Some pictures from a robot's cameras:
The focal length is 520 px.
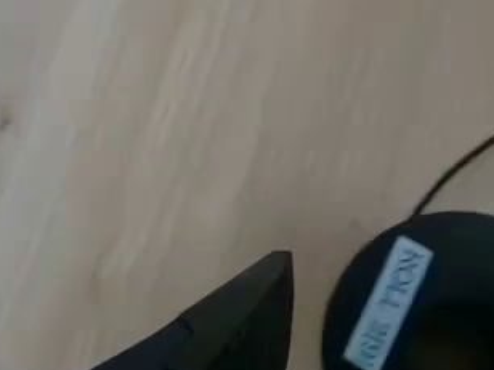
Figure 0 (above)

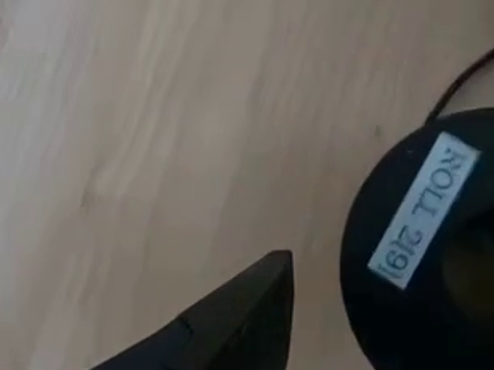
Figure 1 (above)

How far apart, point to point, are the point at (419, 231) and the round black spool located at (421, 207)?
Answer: 0.005 meters.
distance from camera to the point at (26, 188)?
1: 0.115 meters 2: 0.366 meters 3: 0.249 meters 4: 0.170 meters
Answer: 4: 0.170 meters
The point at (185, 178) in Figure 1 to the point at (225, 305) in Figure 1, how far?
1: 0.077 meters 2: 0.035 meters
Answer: 1: 0.077 meters
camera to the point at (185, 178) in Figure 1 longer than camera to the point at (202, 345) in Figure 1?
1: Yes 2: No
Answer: 1: Yes
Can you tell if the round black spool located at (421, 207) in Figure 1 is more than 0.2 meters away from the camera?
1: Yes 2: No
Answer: 2: No
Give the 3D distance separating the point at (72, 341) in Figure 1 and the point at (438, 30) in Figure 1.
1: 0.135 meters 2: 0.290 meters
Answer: 1: 0.135 meters
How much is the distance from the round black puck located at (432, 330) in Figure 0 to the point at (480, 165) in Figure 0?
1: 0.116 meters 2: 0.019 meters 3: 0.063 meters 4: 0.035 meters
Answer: 3: 0.063 meters
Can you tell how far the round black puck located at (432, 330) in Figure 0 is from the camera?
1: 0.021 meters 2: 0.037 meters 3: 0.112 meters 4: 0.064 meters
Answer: 3: 0.112 meters
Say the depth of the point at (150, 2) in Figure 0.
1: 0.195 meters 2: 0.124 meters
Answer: 1: 0.195 meters
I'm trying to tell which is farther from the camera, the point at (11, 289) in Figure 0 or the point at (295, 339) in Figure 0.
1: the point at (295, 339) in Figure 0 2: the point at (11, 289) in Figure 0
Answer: 2: the point at (11, 289) in Figure 0
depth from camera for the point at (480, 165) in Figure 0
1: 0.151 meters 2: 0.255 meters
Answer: 1: 0.151 meters
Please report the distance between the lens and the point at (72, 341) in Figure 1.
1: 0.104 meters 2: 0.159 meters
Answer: 2: 0.159 meters
